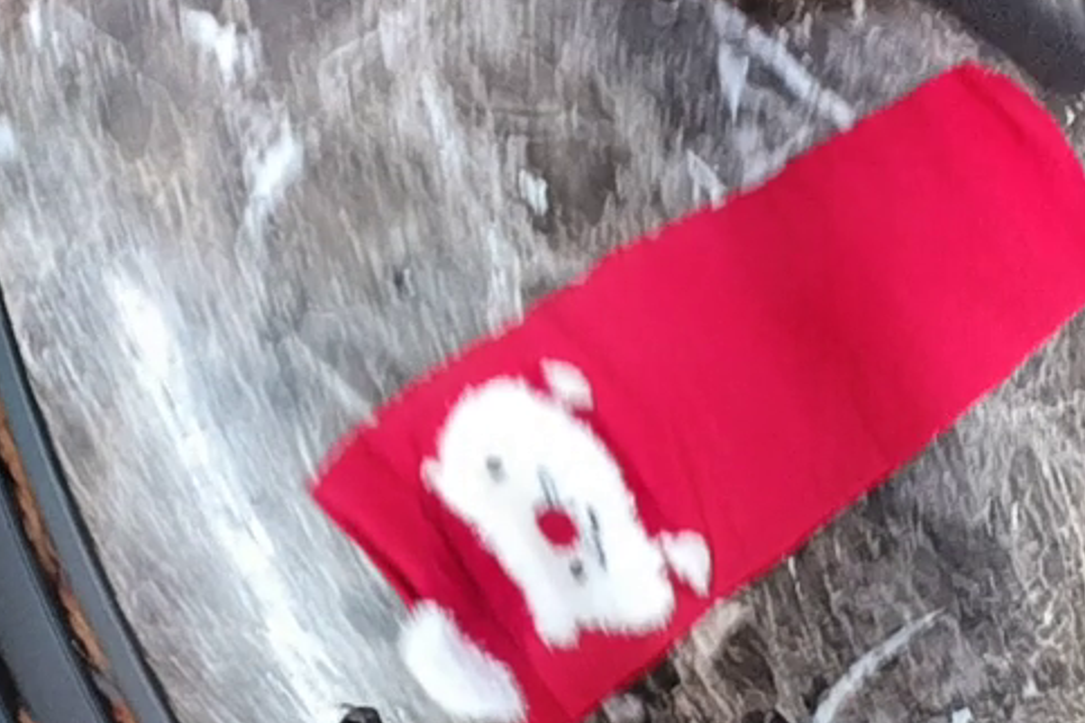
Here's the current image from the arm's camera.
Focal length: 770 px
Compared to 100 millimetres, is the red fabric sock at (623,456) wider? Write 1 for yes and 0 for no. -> 0
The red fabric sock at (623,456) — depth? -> ~0.170 metres
